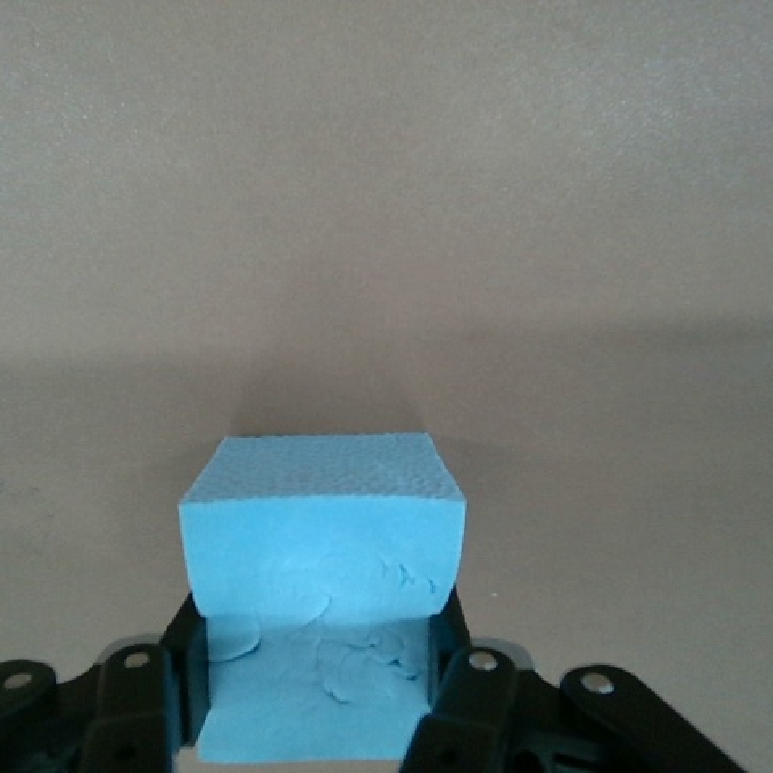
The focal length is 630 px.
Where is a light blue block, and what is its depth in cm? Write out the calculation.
Location: (324, 538)
Endpoints: (197, 600), (448, 595)
Size in the image = sqrt((448 - 197)**2 + (600 - 595)**2) = 251 px
Real size ~ 5.2 cm
Depth = focal length * real size / size in the image = 630 * 5.2 / 251 = 13.1 cm
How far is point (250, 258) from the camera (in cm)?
16.8
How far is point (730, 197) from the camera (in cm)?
16.8
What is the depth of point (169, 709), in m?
0.100
